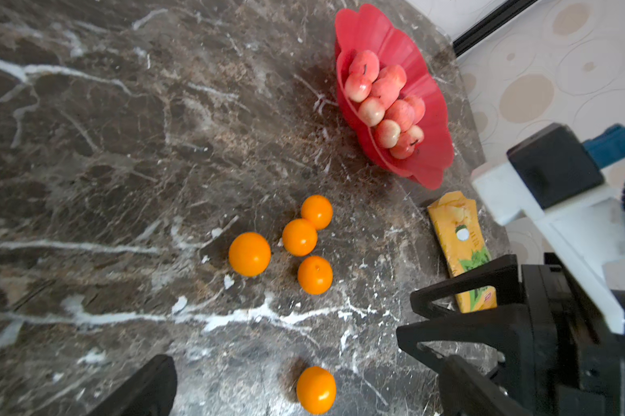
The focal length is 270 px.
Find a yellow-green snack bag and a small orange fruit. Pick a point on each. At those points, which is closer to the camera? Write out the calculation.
Yellow-green snack bag: pixel (453, 211), depth ≈ 44.7 cm
Small orange fruit: pixel (316, 387), depth ≈ 21.9 cm
Depths: 21.9 < 44.7
Closer: small orange fruit
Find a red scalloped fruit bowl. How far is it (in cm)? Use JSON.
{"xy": [365, 30], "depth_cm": 38.4}
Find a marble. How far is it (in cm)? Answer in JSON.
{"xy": [134, 124], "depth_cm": 20.9}
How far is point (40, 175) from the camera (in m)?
0.169
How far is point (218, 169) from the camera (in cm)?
24.1
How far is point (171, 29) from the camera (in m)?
0.246
